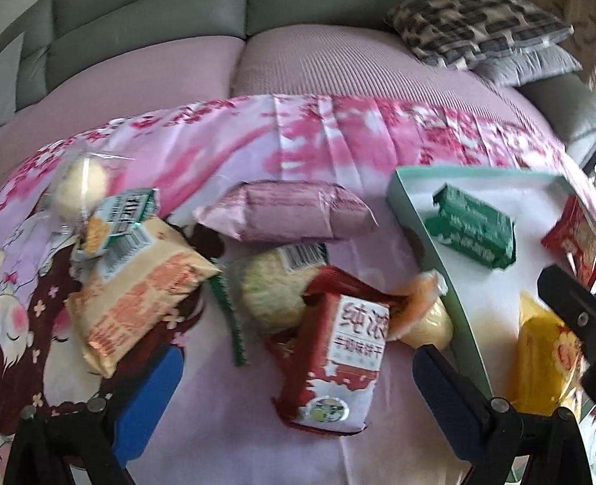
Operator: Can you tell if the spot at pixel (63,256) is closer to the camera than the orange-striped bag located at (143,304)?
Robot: no
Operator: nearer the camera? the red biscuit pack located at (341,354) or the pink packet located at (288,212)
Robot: the red biscuit pack
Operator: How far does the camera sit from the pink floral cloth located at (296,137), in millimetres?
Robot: 261 millimetres
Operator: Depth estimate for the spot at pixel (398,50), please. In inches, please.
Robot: 18.1 inches
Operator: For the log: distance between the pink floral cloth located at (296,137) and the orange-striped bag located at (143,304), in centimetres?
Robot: 20.5 centimetres
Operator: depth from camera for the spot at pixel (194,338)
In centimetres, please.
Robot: 15.0 centimetres
